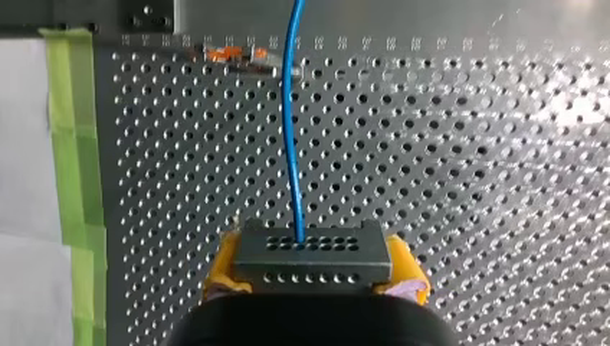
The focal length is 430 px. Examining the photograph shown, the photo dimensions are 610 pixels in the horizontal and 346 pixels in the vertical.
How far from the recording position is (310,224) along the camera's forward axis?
1.314ft

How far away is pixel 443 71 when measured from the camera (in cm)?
35.4

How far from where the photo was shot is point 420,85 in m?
0.360

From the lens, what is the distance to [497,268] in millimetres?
377

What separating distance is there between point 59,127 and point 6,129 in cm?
6.3

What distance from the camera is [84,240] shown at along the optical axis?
44.9cm

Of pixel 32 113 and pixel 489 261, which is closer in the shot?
pixel 489 261

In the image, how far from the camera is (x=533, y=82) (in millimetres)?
343

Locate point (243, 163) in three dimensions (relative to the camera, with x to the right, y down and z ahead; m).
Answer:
(-0.058, -0.020, 0.400)

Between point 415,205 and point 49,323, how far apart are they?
1.371 feet

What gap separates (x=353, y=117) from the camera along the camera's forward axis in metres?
0.374

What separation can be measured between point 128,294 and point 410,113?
33.7 centimetres

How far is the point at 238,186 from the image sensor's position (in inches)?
15.98

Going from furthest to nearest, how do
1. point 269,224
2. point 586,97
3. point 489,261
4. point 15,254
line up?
point 15,254, point 269,224, point 489,261, point 586,97

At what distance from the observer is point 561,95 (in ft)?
1.119

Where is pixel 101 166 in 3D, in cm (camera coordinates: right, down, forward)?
(-20.2, -1.8, 42.8)

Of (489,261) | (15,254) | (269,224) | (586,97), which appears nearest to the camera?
(586,97)

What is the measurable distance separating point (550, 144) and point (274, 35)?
24.5 cm

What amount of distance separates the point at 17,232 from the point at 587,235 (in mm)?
550

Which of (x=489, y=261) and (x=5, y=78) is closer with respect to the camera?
(x=489, y=261)

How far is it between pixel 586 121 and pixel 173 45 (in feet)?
1.153

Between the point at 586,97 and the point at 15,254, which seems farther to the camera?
the point at 15,254

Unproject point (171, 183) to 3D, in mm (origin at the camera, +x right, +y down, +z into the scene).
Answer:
(-130, -1, 418)
